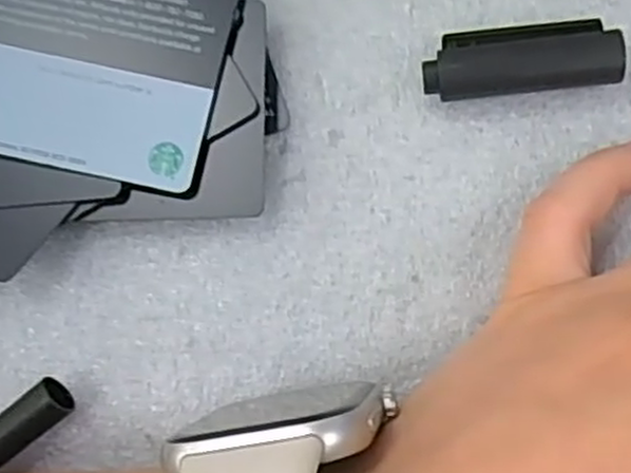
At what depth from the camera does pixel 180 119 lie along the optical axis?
18.6 centimetres

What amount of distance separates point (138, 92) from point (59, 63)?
2.0cm

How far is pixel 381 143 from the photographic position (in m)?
0.19

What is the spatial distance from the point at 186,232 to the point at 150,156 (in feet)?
0.07

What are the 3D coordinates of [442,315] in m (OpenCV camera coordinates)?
(0.030, 0.018, 0.182)

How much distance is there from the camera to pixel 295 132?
195 mm

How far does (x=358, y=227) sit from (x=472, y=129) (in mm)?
36

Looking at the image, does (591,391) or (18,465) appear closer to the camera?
(591,391)

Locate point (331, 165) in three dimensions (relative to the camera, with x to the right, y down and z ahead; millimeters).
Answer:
(4, -17, 192)

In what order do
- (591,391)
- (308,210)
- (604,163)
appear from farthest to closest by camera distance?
(308,210) → (604,163) → (591,391)

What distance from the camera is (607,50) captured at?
0.18m

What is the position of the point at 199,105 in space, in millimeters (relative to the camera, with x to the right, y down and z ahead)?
(-26, -30, 187)

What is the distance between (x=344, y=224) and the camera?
188 mm

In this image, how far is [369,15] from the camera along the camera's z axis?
198mm

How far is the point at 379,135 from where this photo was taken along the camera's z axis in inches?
7.53

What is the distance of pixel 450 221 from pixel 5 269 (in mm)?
103

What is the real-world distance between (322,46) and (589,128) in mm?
68

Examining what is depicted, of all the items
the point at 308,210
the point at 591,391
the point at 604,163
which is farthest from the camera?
the point at 308,210

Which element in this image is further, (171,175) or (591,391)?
(171,175)

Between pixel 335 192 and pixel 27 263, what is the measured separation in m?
0.08

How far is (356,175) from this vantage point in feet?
0.62

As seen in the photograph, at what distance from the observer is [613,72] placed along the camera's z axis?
178 millimetres
